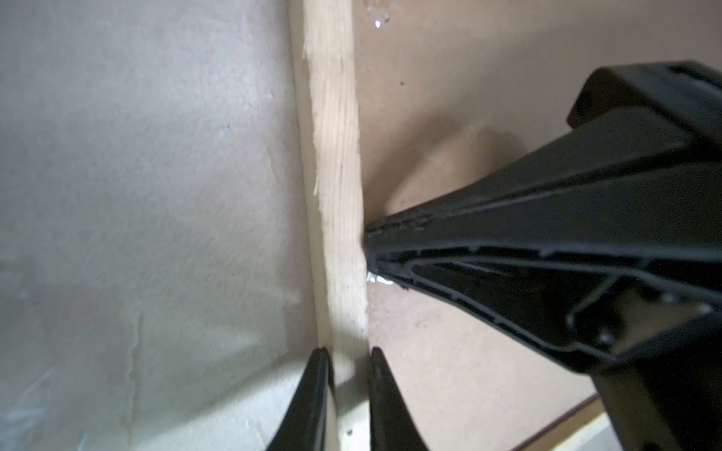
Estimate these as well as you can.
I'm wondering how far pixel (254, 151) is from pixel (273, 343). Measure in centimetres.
roughly 6.7 cm
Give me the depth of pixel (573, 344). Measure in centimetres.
Pixel (573, 344) sits about 7.5 cm away.
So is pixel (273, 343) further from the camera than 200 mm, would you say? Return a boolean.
False
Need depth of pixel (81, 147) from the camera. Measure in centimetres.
Approximately 6.9 cm.
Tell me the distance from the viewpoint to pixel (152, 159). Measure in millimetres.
It's roughly 75 mm from the lens.
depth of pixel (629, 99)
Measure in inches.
I'd estimate 2.9 in.
